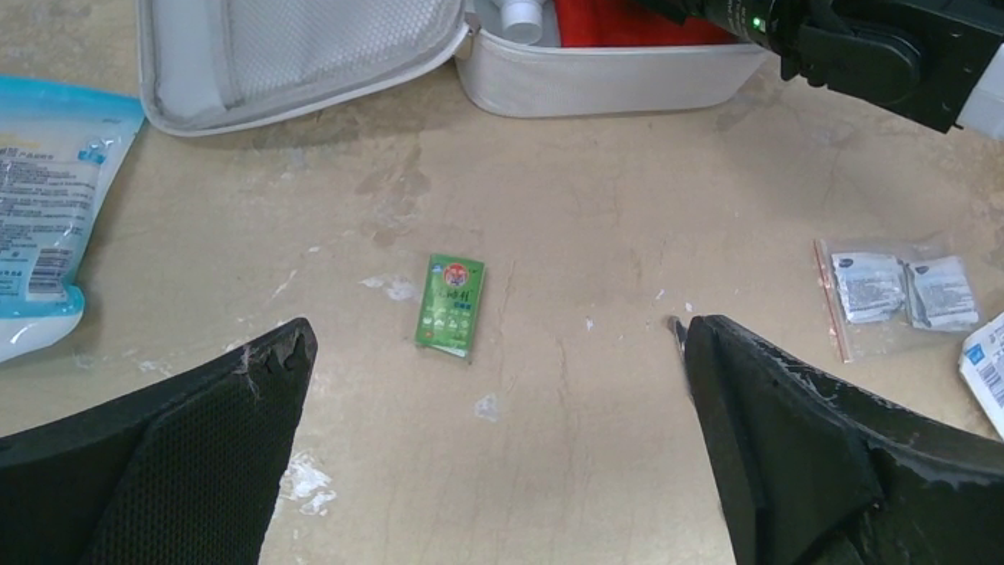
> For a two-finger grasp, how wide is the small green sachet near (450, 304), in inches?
1.3 inches
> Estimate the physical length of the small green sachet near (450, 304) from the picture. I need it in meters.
0.058 meters
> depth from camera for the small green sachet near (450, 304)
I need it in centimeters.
37.7 centimeters
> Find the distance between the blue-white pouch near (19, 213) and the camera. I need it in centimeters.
35.2 centimeters
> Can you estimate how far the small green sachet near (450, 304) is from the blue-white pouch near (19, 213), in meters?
0.253 meters
